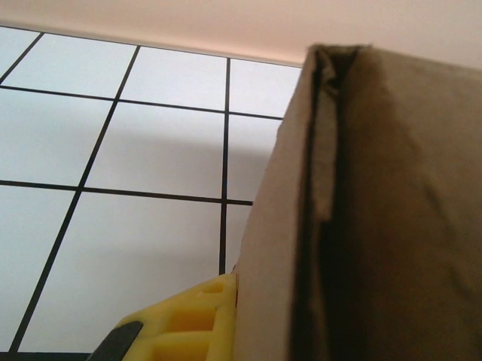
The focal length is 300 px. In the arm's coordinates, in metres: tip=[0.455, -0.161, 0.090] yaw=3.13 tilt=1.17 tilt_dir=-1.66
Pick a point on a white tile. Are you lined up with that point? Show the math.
White tile: at (132, 251)
Spot straight below the gripper: (215, 347)
Offset right in the image ≈ -0.054 m
Offset up in the image ≈ 0.050 m
Image right, in the arm's axes = (cos(yaw), sin(yaw)) = (cos(3.13), sin(3.13)) = (-1.000, 0.012)
Image up, in the arm's axes = (-sin(yaw), cos(yaw)) = (-0.012, -1.000)
Move = offset right × image right + offset up × image up = -0.054 × (-1.000, 0.012) + 0.050 × (-0.012, -1.000) = (0.053, -0.051) m
New position = tip + move = (0.455, -0.161) + (0.053, -0.051) = (0.508, -0.212) m
Length of the move = √(0.053² + (-0.051)²) = 0.074 m
Lined up (within 0.02 m)? 0.074 ≥ 0.02, so no
